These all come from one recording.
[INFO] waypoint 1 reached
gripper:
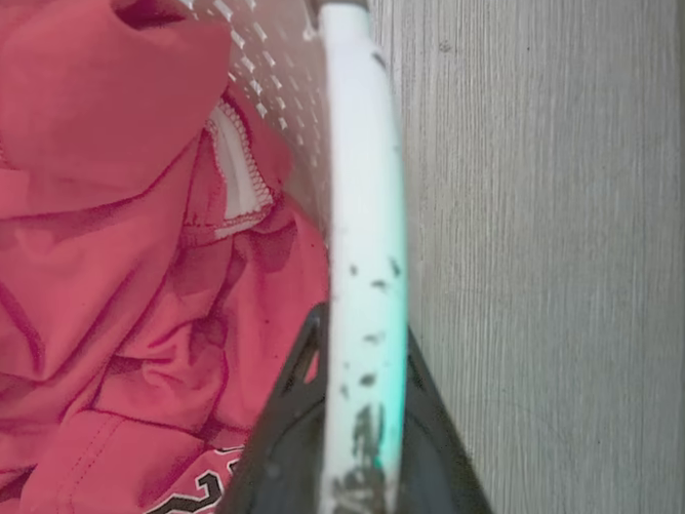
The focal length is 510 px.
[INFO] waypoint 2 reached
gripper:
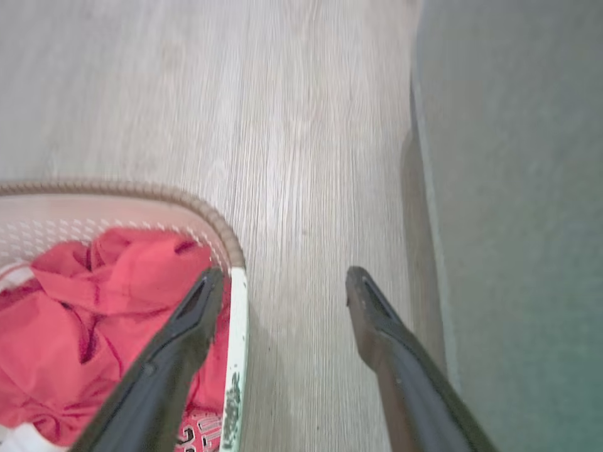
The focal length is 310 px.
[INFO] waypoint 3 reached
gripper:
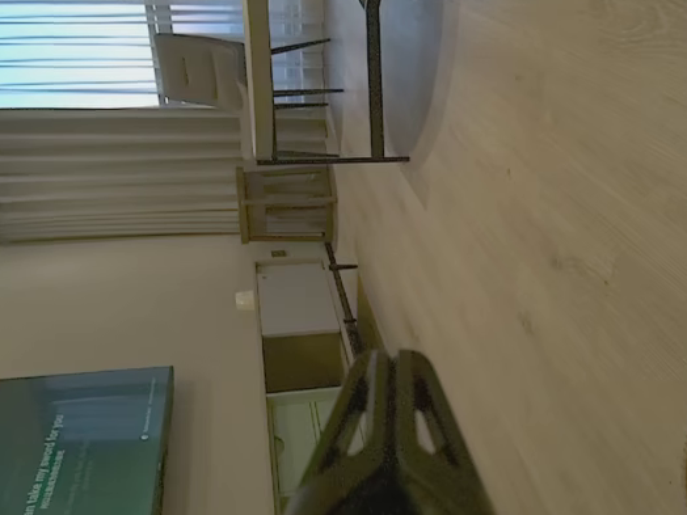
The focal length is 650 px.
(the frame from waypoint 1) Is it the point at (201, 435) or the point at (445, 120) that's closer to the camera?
Should be the point at (201, 435).

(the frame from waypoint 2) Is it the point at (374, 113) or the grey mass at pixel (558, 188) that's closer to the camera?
The nearer one is the grey mass at pixel (558, 188).

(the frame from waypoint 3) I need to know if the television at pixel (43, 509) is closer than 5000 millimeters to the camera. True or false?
true

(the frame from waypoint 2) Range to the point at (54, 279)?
260 millimeters from the camera.

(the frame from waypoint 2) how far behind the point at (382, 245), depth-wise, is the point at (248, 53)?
92 millimeters more distance.

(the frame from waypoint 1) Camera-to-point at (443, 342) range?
It's roughly 244 millimeters from the lens.

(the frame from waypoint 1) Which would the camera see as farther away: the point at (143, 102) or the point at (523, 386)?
My answer is the point at (523, 386).

